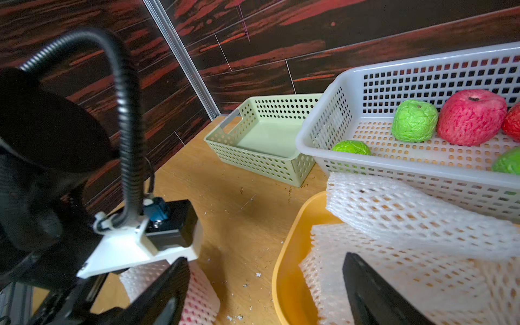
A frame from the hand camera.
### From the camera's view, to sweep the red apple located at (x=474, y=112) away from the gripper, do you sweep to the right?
yes

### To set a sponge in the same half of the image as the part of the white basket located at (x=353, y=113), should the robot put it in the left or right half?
right

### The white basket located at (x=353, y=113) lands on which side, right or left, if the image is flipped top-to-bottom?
right

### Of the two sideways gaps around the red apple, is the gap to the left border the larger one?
yes

